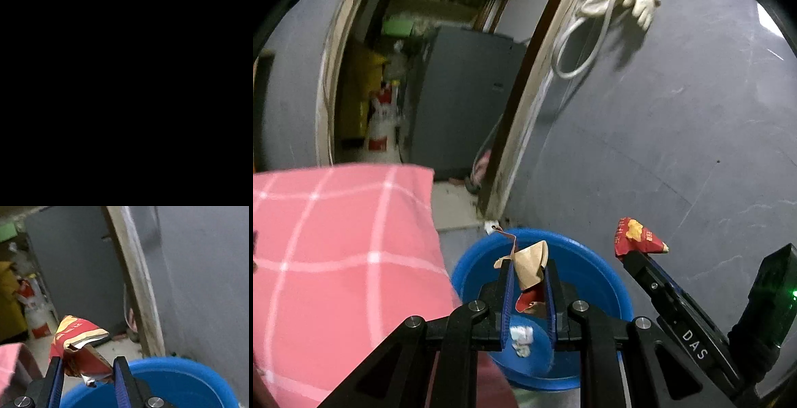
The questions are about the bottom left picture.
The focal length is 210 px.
The camera sees the pink checked cloth at [5, 364] at a depth of twenty-eight centimetres.
Out of the crumpled red wrapper at [81, 350] and the spot at pixel [193, 217], the one further from the camera is the spot at pixel [193, 217].
Seen from the camera, the blue basin at [215, 384] lies at a depth of twenty-four centimetres.
As for the spot at pixel [180, 366] and the spot at pixel [32, 373], the farther away is the spot at pixel [32, 373].
Straight-line distance, the pink checked cloth at [5, 364] to the spot at pixel [193, 217]: sixty centimetres.
